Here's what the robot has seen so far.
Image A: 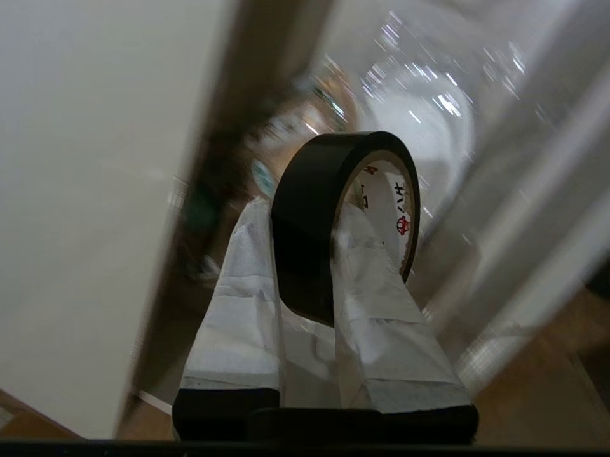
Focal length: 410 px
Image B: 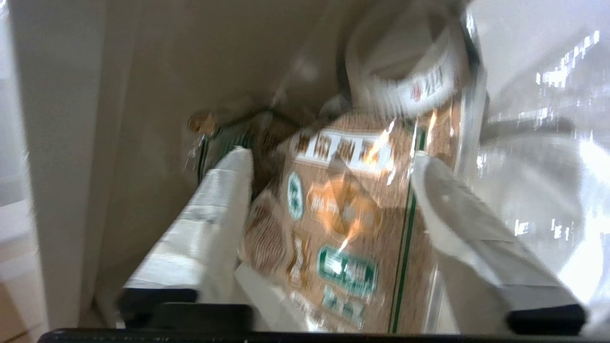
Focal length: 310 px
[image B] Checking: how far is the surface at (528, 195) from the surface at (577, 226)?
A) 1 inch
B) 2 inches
A)
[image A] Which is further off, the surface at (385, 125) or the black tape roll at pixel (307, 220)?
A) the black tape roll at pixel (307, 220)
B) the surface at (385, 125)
B)
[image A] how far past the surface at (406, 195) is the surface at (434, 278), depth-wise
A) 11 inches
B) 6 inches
A)
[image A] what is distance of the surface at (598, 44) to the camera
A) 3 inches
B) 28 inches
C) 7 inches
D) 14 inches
D)
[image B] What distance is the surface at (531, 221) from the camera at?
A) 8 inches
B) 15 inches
A)
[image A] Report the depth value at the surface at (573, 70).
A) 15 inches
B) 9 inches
A)
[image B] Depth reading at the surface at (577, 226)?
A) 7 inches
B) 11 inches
A)
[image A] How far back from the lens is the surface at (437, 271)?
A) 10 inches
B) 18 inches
B)
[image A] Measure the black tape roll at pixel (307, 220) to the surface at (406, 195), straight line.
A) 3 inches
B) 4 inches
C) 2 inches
A)
